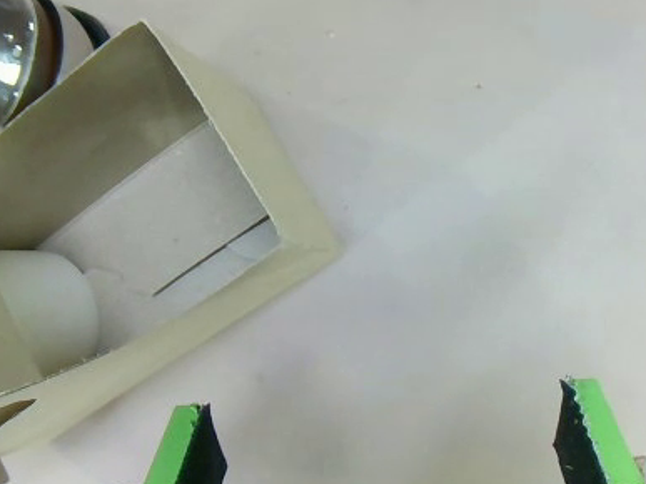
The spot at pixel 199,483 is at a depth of 11.8 centimeters.
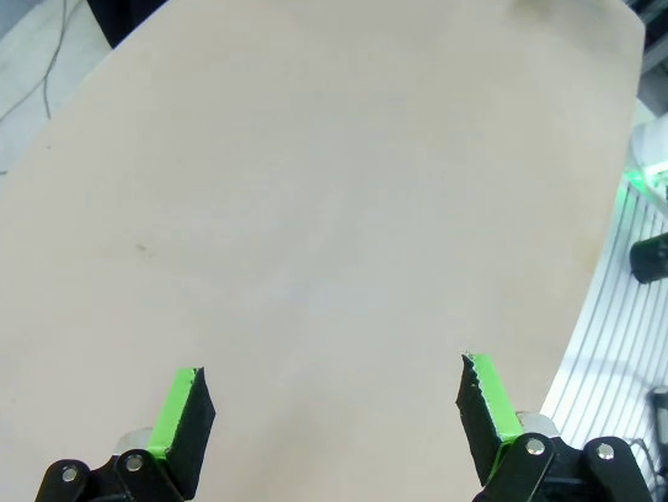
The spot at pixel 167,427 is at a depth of 10.3 centimeters.
